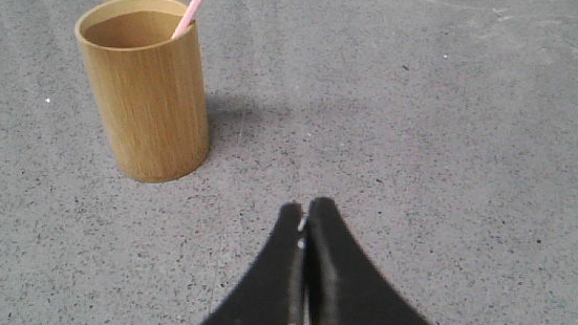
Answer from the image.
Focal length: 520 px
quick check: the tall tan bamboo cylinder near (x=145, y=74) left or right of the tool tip left
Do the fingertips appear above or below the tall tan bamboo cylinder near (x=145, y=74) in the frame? below
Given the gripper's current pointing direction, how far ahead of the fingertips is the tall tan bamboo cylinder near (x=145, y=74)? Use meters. around 0.24 m
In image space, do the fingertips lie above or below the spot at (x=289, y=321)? above
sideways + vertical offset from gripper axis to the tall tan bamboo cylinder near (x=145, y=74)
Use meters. left by 0.11 m / down by 0.04 m
